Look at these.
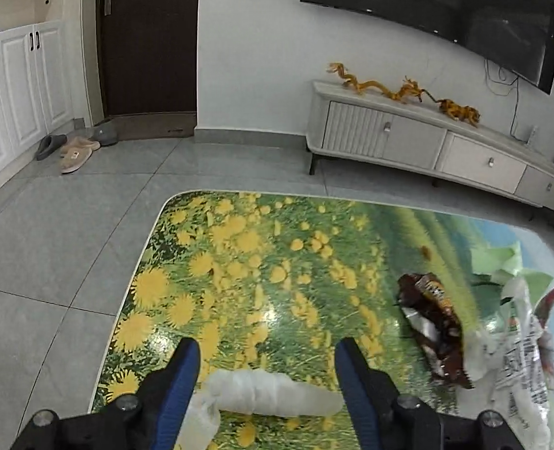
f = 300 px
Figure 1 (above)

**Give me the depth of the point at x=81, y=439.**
0.054 metres

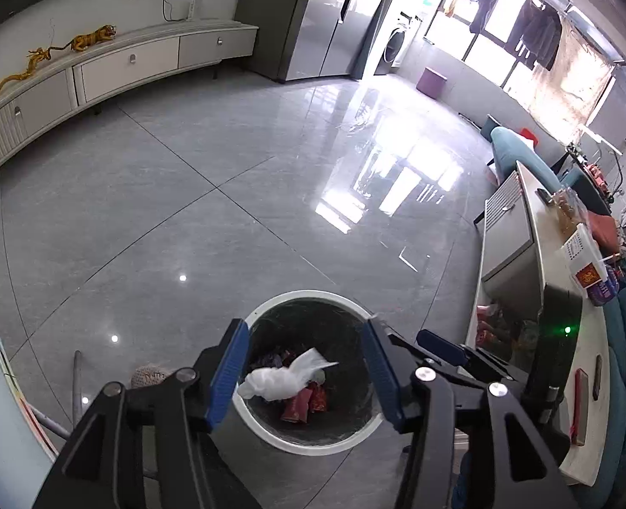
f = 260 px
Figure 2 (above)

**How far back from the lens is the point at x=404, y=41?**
2.291 metres

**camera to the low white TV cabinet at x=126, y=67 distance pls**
0.795 metres

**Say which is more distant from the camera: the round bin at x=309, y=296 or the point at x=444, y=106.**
The point at x=444, y=106

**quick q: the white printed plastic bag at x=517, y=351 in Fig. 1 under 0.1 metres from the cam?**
No

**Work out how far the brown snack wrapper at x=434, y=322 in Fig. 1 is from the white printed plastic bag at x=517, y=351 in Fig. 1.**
0.074 metres

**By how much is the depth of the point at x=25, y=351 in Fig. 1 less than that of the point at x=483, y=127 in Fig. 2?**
1.953 metres

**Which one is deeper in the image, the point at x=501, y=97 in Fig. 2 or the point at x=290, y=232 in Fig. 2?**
The point at x=501, y=97 in Fig. 2

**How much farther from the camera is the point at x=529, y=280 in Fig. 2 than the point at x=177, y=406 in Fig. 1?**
0.501 metres

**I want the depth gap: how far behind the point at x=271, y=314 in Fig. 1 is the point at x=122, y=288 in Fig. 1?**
0.564 metres

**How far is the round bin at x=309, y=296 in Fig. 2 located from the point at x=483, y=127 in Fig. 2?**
3.462 metres

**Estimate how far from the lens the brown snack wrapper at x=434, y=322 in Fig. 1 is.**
0.202 metres

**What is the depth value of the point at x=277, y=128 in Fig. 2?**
1.152 metres

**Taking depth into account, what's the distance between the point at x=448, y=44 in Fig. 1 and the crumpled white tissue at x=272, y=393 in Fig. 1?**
1.769 metres

